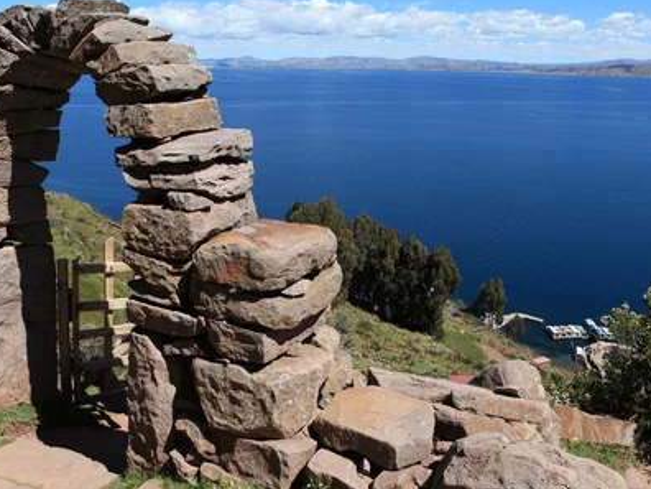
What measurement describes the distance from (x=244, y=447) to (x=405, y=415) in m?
1.71

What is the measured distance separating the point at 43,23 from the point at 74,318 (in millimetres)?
4480

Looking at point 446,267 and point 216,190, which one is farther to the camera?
point 446,267

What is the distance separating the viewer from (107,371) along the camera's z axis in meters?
11.4

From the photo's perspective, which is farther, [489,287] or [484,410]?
[489,287]

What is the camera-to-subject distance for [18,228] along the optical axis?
10100 mm

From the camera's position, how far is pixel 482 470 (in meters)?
6.03

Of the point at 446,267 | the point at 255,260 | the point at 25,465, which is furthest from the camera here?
the point at 446,267

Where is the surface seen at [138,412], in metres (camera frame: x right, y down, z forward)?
(-2.15, 1.93, 7.92)

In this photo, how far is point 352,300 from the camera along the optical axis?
181ft

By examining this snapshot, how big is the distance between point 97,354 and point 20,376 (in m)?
2.40

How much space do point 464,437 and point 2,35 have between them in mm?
7612

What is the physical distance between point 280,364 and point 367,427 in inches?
43.4

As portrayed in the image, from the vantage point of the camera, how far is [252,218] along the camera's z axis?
831cm

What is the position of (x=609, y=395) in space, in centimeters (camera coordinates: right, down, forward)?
(381, 204, 963)

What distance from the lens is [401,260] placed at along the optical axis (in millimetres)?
53579

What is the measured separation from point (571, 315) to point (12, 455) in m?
60.6

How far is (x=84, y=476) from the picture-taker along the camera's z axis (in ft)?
27.6

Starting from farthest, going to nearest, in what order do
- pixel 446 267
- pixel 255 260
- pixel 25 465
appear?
pixel 446 267 → pixel 25 465 → pixel 255 260

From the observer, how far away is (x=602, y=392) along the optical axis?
9786mm

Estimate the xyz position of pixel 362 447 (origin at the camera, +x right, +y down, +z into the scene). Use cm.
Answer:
(36, 201, 698)

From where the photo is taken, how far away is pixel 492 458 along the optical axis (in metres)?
6.05

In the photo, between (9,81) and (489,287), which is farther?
(489,287)
